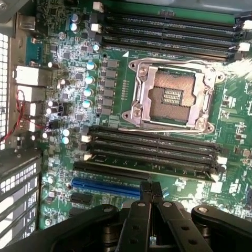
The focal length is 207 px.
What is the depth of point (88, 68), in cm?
22.2
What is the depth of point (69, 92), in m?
0.236
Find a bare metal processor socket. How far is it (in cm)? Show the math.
Pixel: (172, 97)
Edges: (134, 94), (211, 98)
Size in the image = √((211 - 134)² + (98 - 94)²) = 77 px
Real size ≈ 8.2 cm
Distance = focal length · real size / size in the image = 207 · 8.2 / 77 = 22.0 cm
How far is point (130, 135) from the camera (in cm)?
23.4
